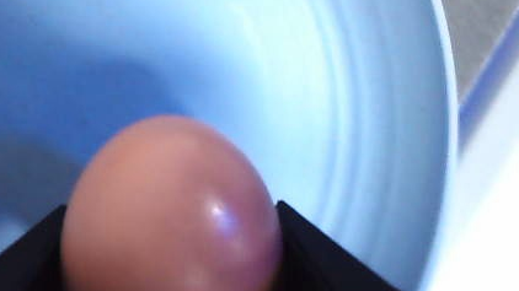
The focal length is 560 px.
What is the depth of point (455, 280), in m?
0.232
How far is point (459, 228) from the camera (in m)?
0.234
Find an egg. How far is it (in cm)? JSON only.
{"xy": [171, 241], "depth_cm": 9.2}
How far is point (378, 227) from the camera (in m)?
0.176
